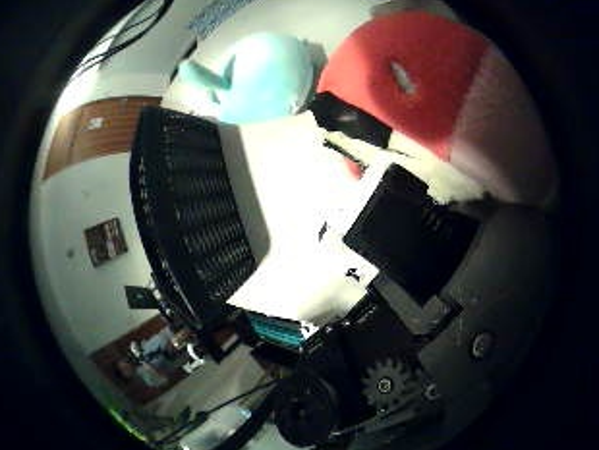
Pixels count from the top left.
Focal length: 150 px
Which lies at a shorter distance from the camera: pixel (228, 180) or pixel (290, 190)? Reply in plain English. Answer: Of pixel (228, 180) and pixel (290, 190), nearest the camera position is pixel (290, 190).
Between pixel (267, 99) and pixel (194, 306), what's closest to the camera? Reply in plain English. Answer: When pixel (267, 99) and pixel (194, 306) are compared by distance to the camera, the closer is pixel (267, 99).
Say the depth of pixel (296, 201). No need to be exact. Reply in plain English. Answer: The range from the camera to pixel (296, 201) is 0.19 metres.
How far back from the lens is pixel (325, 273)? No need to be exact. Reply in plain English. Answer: The photo places pixel (325, 273) at a depth of 0.21 metres.
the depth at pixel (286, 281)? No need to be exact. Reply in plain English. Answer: From the viewpoint of this photo, pixel (286, 281) is 0.24 metres away.
